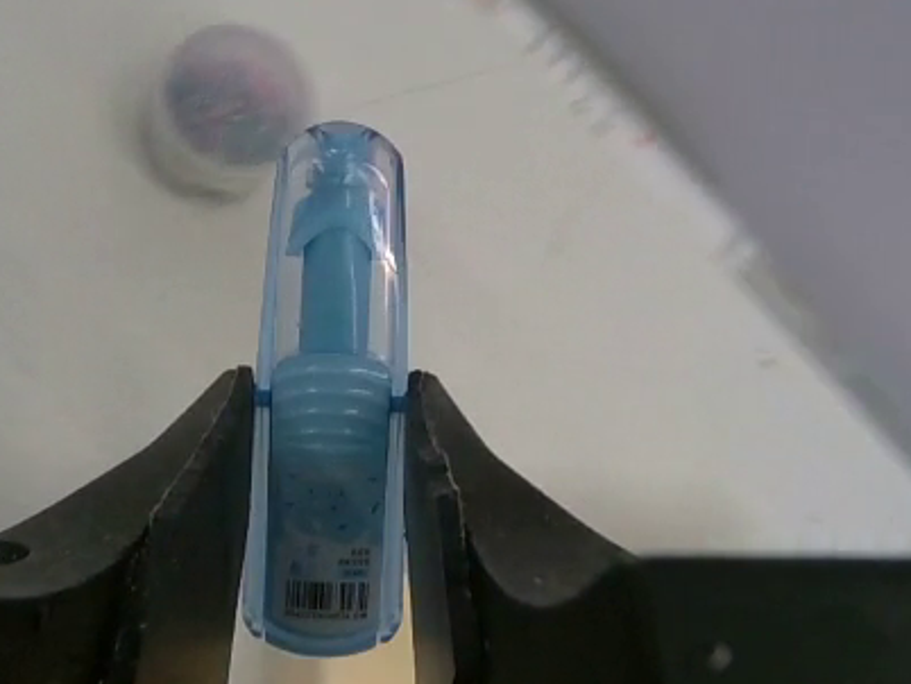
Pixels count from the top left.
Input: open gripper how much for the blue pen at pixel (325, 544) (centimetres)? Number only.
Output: 2.2
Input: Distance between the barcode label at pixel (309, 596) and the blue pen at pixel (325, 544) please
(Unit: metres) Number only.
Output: 0.008
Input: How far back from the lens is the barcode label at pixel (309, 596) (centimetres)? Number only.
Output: 12.8
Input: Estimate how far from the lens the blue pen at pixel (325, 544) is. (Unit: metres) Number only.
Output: 0.130
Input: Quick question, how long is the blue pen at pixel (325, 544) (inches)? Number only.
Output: 3.3
